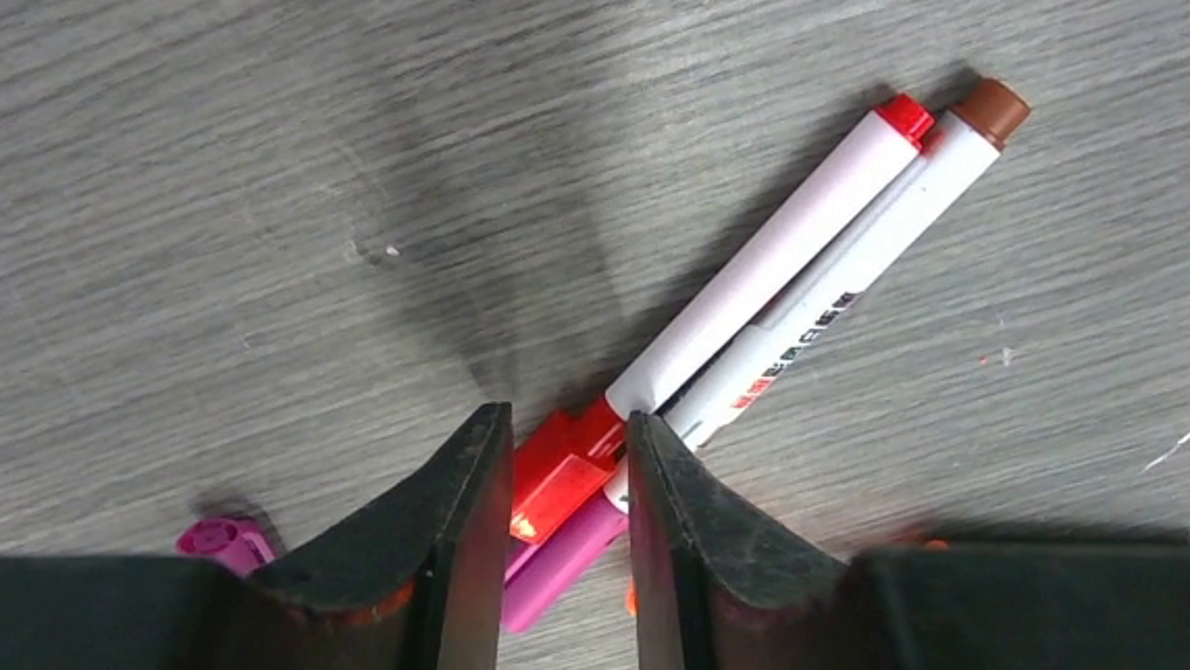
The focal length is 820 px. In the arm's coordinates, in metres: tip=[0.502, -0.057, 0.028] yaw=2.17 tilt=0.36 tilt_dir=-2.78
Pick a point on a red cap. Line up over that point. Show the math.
Red cap: at (562, 469)
Going straight down, the gripper lands at: (563, 398)
Error right in the picture ~ -0.001 m
Error up in the picture ~ -0.009 m
Picture right, in the arm's axes = (cos(yaw), sin(yaw)) = (cos(2.17), sin(2.17)) = (-0.564, 0.826)
Picture up, in the arm's axes = (-sin(yaw), cos(yaw)) = (-0.826, -0.564)
Move = error right * picture right + error up * picture up = -0.001 * (-0.564, 0.826) + (-0.009) * (-0.826, -0.564) = (0.008, 0.004) m
New position = tip + move = (0.502, -0.057) + (0.008, 0.004) = (0.510, -0.053) m
Length of the move = sqrt(0.008**2 + 0.004**2) = 0.009 m
Lined up to begin with (within 0.02 m)? 0.009 < 0.02, so yes
